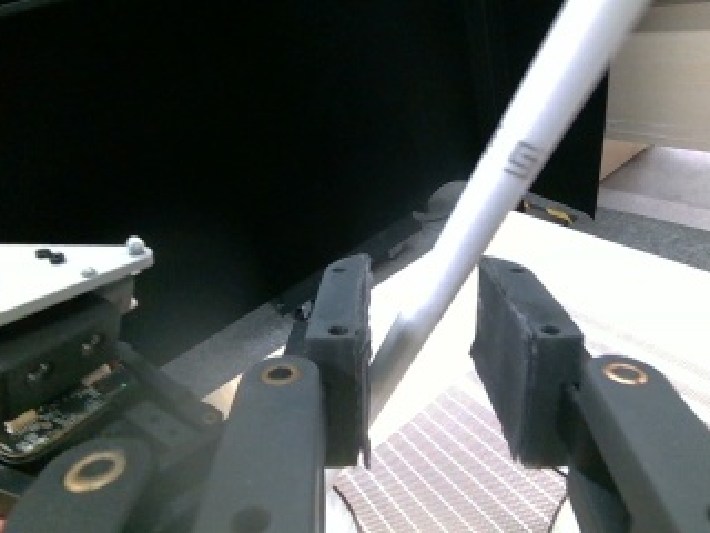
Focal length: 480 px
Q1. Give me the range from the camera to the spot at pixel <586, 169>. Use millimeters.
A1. 1349 mm.

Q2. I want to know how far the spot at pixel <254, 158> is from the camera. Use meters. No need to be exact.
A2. 1.30 m.

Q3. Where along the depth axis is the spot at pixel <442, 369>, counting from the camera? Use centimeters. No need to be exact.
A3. 42 cm.

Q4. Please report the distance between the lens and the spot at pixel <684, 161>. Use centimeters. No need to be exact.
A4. 180 cm.

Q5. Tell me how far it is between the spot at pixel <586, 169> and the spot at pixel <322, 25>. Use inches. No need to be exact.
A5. 33 in.

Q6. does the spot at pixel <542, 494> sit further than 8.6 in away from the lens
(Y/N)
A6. Y.

